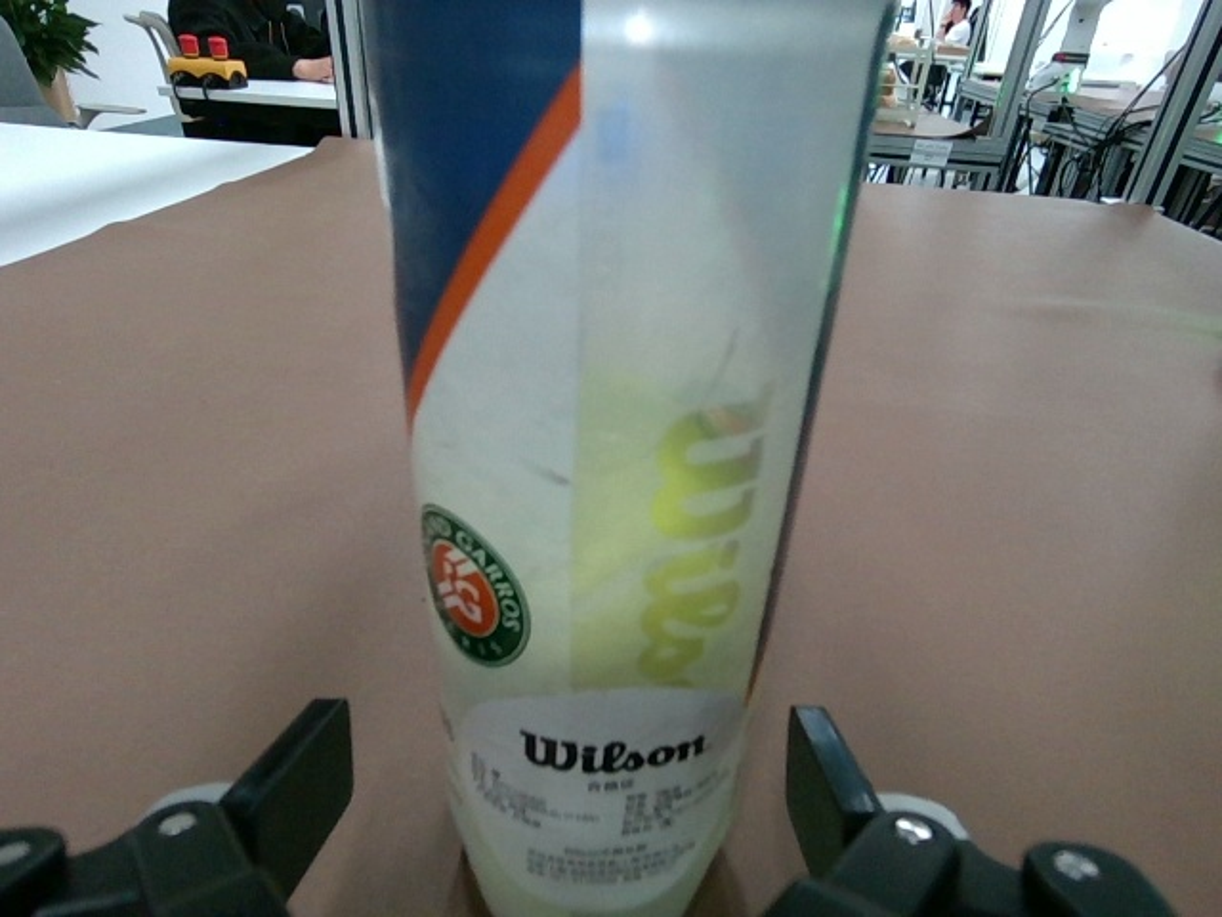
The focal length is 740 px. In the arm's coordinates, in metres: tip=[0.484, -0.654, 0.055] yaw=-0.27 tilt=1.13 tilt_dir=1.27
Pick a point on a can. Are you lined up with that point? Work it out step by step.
Can: at (611, 440)
Where the gripper would land if it went straight down: (568, 898)
Error right in the picture: about 0.006 m
Error up in the picture: about -0.022 m (measured parallel to the ground, though from here the point appears above the landing spot)
Picture right, in the arm's axes = (cos(yaw), sin(yaw)) = (cos(-0.27), sin(-0.27)) = (0.964, -0.267)
Picture up, in the arm's axes = (-sin(yaw), cos(yaw)) = (0.267, 0.964)
Move = error right * picture right + error up * picture up = 0.006 * (0.964, -0.267) + (-0.022) * (0.267, 0.964) = (0.000, -0.023) m
Goal = tip + move = (0.484, -0.654) + (0.000, -0.023) = (0.484, -0.677) m
Distance to move = sqrt(0.000^2 + (-0.023)^2) = 0.023 m
Lined up (within 0.02 m)? 0.023 >= 0.02, so no
